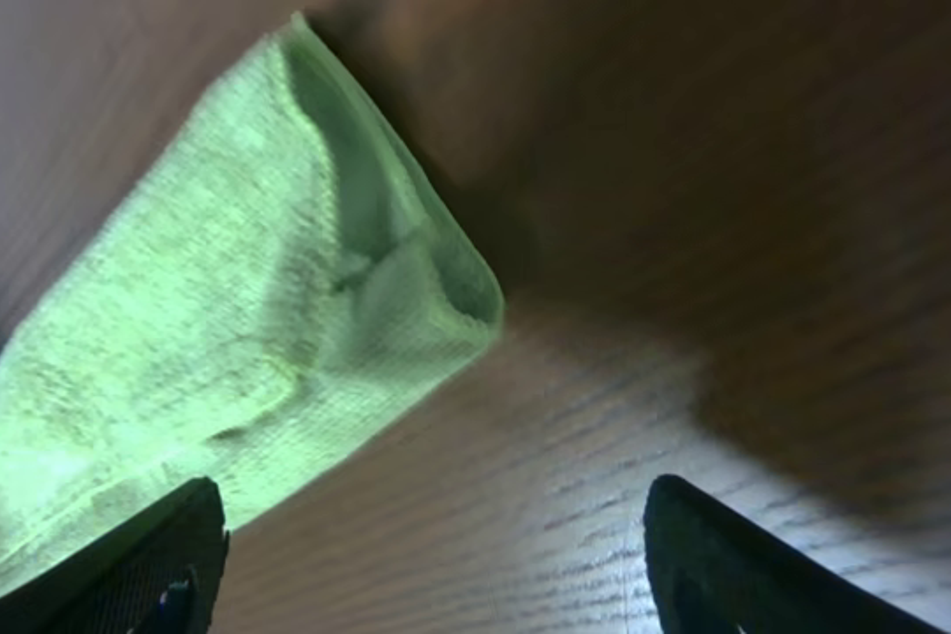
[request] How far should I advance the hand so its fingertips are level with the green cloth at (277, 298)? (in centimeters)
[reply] approximately 6.5 centimeters
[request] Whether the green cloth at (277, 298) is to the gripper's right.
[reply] nope
